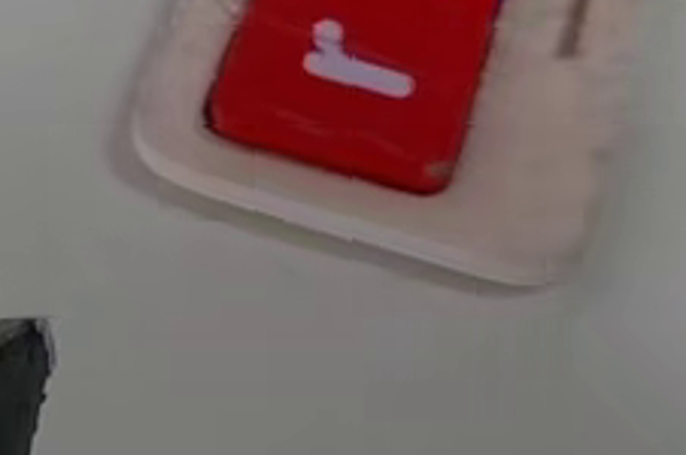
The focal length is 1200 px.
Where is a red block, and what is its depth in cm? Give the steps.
Location: (356, 59)
Edges: (240, 27), (474, 93)
Apparent span = √((474 − 240)² + (93 − 27)²) = 243 px
Actual span ≈ 3.1 cm
Depth = focal length × actual span / apparent span = 1200 × 3.1 / 243 = 15.3 cm
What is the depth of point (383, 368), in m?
0.135
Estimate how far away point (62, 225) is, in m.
0.141
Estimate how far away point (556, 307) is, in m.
0.141
